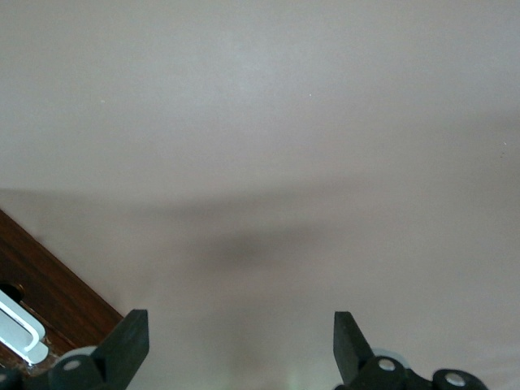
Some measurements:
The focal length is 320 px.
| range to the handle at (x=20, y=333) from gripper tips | 0.420 m |
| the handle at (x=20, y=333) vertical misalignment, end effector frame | 0.166 m down |
